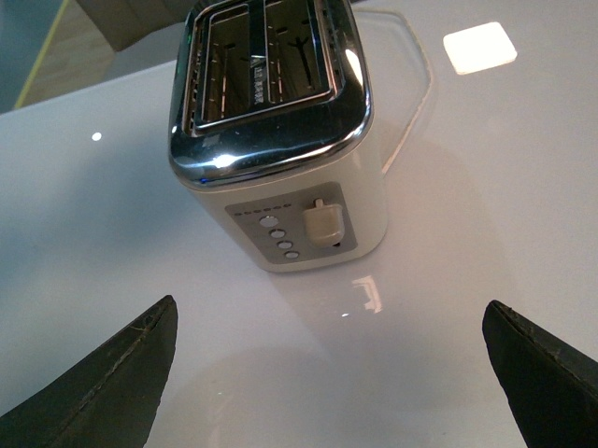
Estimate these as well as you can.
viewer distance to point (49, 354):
43 cm
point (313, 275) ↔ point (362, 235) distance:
9 cm
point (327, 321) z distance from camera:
36 cm
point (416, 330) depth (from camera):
34 cm
